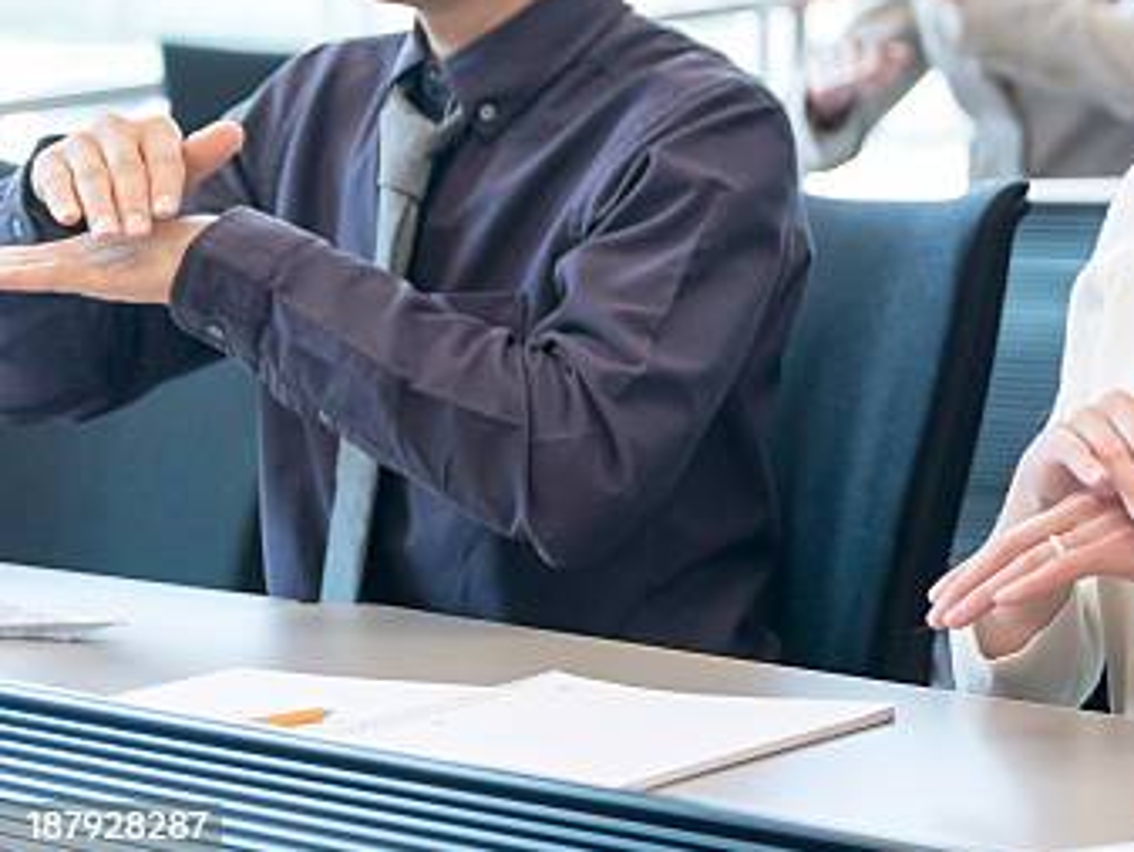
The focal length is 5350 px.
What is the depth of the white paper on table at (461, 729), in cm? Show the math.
Opposite edges: (127, 695), (891, 719)
Physical size: about 33.3 cm
Apparent size = sqrt((891 - 127)^2 + (719 - 695)^2) = 764 px
Depth = focal length * physical size / apparent size = 5350 * 33.3 / 764 = 233.2 cm
